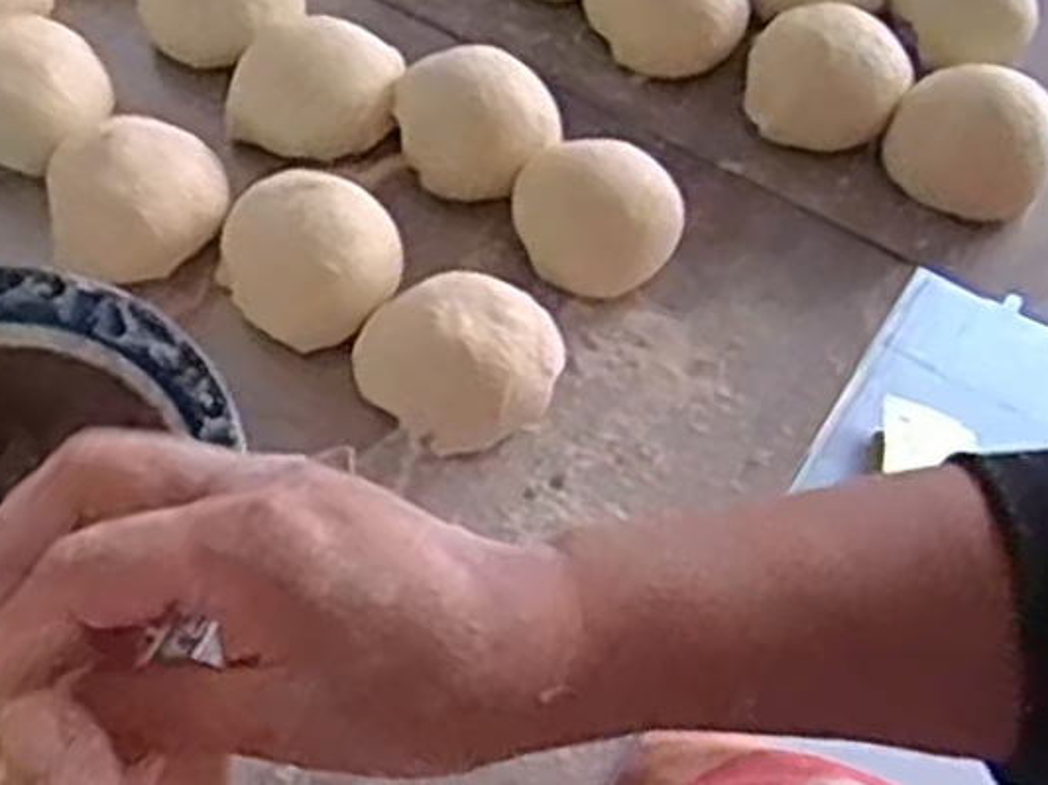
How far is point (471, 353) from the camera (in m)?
0.474
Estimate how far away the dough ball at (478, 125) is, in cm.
56.2
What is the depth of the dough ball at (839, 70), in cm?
58.9
